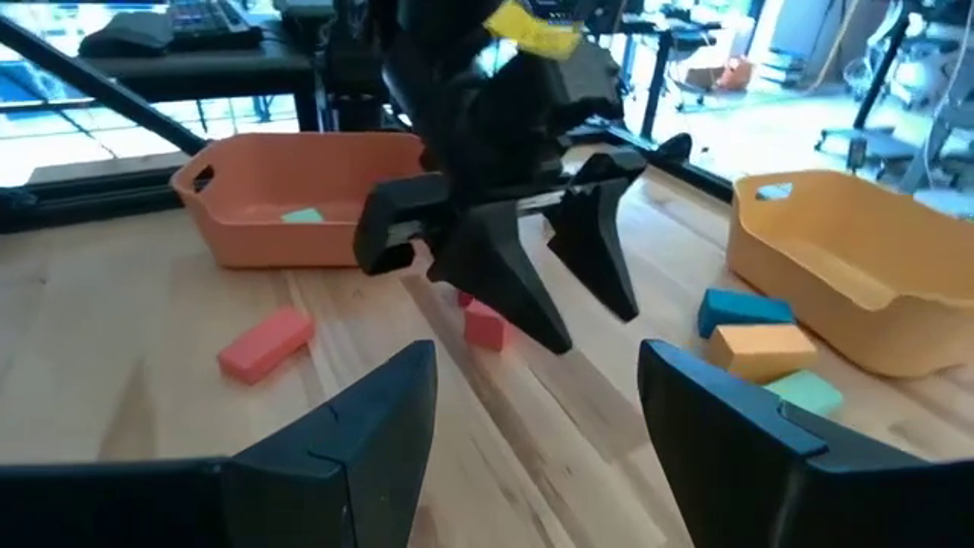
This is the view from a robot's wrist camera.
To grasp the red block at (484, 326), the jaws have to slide left.
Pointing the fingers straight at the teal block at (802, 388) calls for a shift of 18.7 cm right and 12.5 cm down.
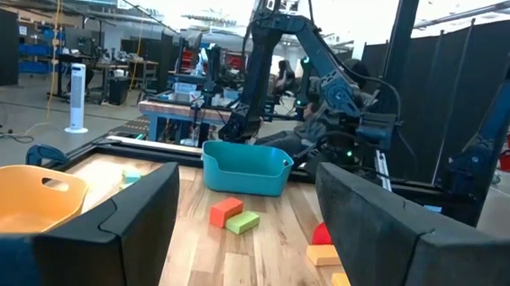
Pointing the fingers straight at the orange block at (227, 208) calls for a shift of 0.6 cm left and 25.2 cm down.
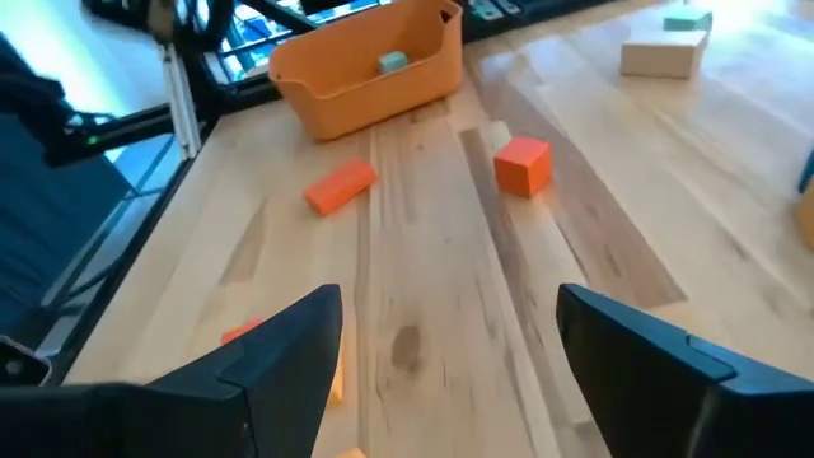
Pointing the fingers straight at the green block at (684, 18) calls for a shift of 24.0 cm right and 10.6 cm up.
